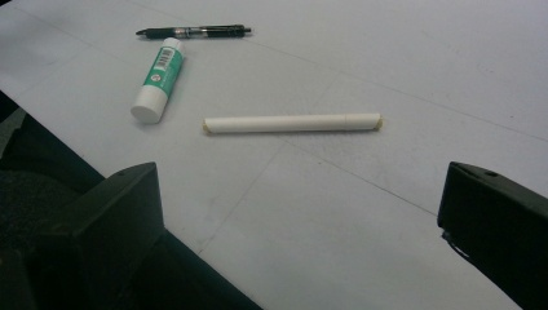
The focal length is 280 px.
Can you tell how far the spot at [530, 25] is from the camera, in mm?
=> Close to 261 millimetres.
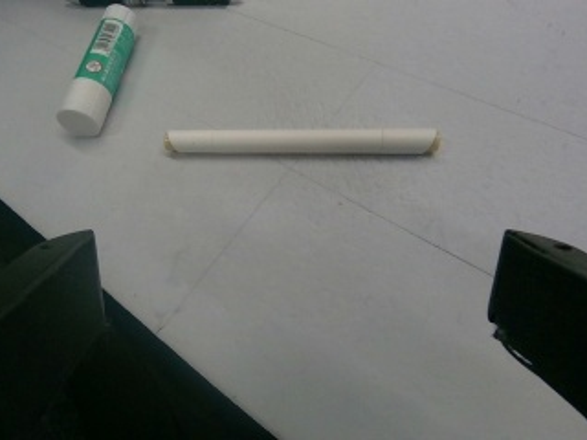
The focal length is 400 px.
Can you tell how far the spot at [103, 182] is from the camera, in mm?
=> Close to 223 millimetres.
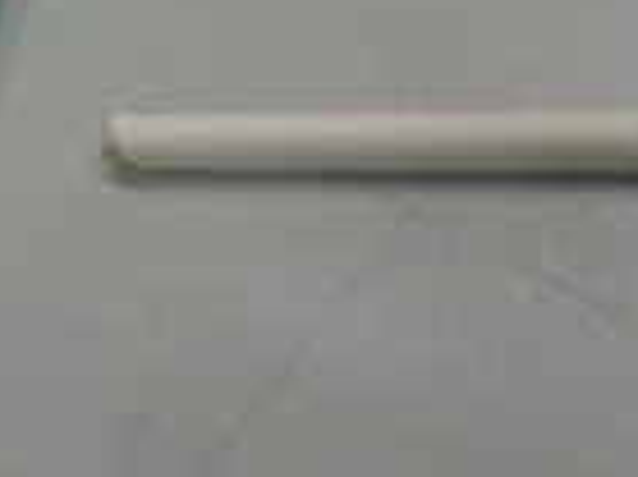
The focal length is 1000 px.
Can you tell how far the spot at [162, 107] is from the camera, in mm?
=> Close to 246 millimetres.
